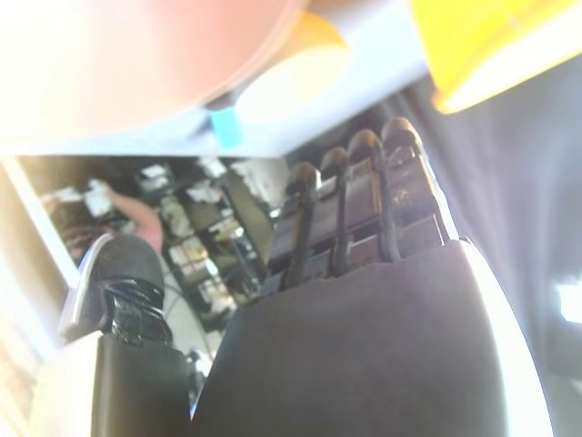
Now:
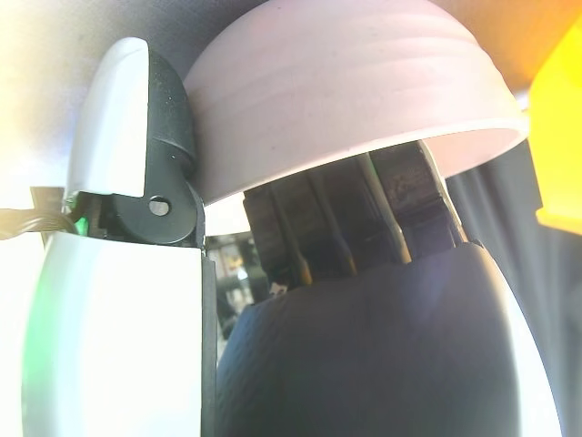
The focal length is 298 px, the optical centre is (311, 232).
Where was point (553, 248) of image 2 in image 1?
[488, 166]
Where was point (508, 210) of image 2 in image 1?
[442, 138]
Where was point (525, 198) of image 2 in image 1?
[455, 123]
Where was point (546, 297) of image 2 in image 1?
[489, 216]
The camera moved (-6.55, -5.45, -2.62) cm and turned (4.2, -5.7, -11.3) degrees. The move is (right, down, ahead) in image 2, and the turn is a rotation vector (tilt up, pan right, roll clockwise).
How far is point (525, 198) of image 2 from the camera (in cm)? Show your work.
Match in image 1: (455, 123)
Lens distortion: small
Without the rotation = (455, 123) rotated by (-4.2, 5.7, 11.3) degrees = (507, 176)
Shift in y = 176 - 198 = -22 px
Pixels from centre = 176 - 232 = -56 px
Depth = (focal length * move down - pixels from centre * move ahead) / shift = (298 * (-5.45) - (-56) * (-2.62)) / (-22) = (-1624.1 - 146.72) / (-22) = -1770.82 / (-22) = 80.5 cm
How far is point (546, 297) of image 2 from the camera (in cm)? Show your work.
Match in image 1: (489, 216)
Lens distortion: small
Without the rotation = (489, 216) rotated by (-4.2, 5.7, 11.3) degrees = (530, 278)
Shift in y = 278 - 297 = -19 px
Pixels from centre = 278 - 232 = 46 px
Depth = (focal length * move down - pixels from centre * move ahead) / shift = (298 * (-5.45) - 46 * (-2.62)) / (-19) = (-1624.1 - (-120.52)) / (-19) = -1503.58 / (-19) = 79.1 cm
